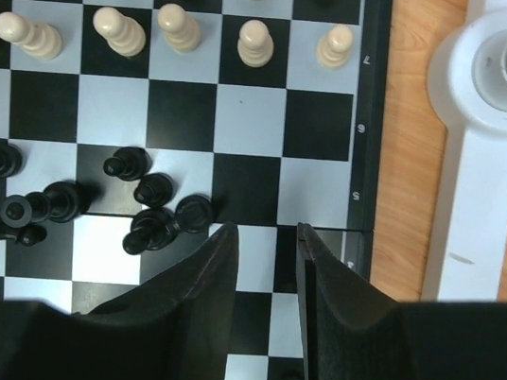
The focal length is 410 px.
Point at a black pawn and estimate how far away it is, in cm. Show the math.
Location: (126, 166)
Edges: (123, 180), (131, 148)
Size in the image = √((131 - 123)² + (180 - 148)²) = 33 px
Actual size ≈ 1.5 cm
Depth = focal length × actual size / size in the image = 410 × 1.5 / 33 = 18.6 cm
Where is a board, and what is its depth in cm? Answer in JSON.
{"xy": [260, 136], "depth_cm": 19.0}
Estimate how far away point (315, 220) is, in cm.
19.3
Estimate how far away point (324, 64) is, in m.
0.185
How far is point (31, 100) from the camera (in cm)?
18.6
